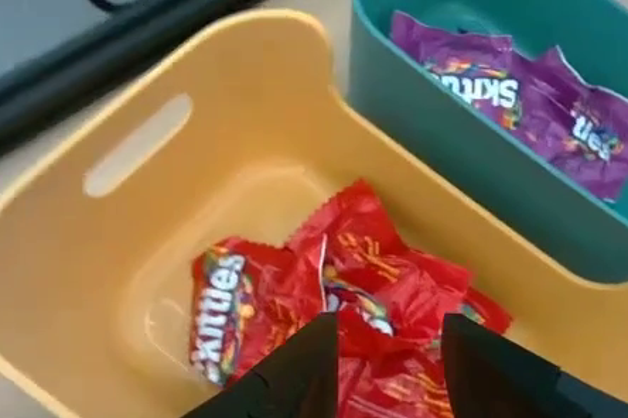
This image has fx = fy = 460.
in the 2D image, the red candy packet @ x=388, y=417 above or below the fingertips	below
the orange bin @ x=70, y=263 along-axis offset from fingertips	4 centimeters
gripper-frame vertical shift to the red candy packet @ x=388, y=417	6 centimeters down
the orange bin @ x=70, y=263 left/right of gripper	left
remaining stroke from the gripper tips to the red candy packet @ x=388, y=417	5 centimeters
